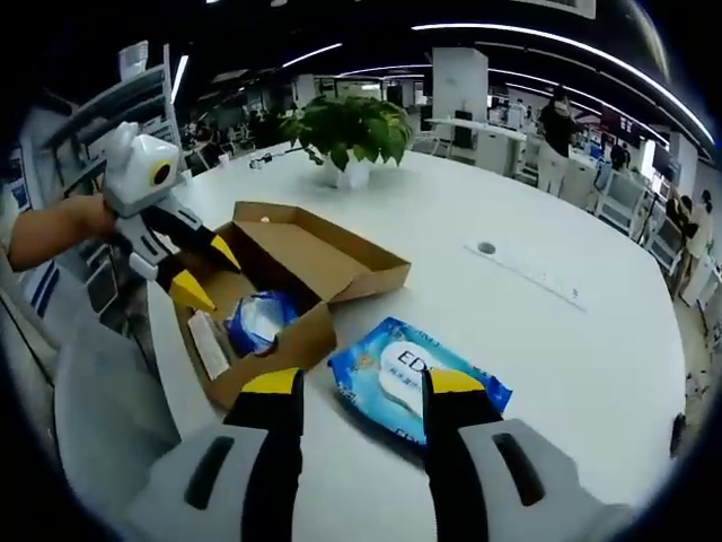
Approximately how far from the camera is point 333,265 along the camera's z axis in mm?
358

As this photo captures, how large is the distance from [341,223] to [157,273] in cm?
41.6

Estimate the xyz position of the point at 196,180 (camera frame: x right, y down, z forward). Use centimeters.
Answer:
(-100.8, -52.9, 112.1)

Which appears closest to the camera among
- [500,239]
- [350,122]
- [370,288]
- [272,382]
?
[272,382]

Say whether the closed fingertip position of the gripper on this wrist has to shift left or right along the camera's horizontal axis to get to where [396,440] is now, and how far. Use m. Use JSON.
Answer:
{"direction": "right", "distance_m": 0.024}

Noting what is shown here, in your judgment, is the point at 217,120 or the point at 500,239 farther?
the point at 217,120

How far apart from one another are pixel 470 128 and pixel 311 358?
3321mm

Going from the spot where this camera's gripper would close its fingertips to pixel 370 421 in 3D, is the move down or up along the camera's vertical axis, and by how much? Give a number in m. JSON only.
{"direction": "down", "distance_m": 0.110}

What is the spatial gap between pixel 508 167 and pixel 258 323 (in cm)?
327.6

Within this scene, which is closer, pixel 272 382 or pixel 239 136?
pixel 272 382

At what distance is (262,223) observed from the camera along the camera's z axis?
0.441m

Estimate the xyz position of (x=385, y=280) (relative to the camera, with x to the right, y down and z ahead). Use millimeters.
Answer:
(28, 17, 292)

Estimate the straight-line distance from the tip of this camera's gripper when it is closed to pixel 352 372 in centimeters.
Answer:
10.9

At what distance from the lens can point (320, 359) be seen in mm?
274

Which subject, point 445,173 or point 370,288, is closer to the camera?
point 370,288

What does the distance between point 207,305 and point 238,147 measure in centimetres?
597.5

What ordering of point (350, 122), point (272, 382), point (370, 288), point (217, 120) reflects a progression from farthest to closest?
1. point (217, 120)
2. point (350, 122)
3. point (370, 288)
4. point (272, 382)

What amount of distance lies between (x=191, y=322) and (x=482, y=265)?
1.553ft

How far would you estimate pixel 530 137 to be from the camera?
6.441 ft

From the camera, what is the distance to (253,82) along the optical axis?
439.3 cm

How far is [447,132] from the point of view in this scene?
397.4cm

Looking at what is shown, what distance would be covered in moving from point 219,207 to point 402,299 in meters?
0.703

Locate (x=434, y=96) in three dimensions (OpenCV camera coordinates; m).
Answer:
(1.694, -3.986, 4.334)

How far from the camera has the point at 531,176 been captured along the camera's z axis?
7.207 ft

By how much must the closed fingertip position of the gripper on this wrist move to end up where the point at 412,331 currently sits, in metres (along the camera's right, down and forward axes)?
(0.046, 0.018, 0.133)

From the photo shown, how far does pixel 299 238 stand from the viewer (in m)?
0.424

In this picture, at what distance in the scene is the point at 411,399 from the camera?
7.40 inches
